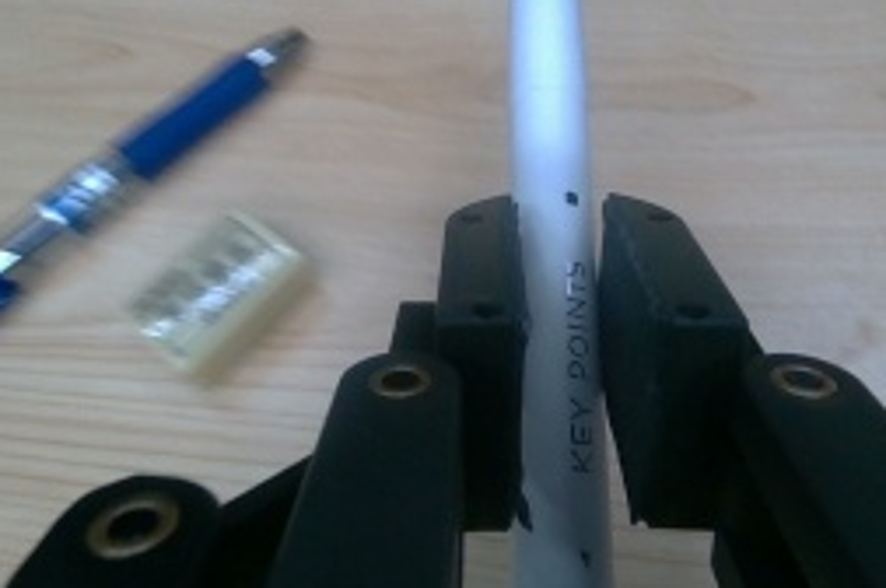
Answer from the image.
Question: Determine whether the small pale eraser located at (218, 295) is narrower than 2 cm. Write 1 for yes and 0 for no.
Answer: 0

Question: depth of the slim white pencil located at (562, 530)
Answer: about 8.5 cm

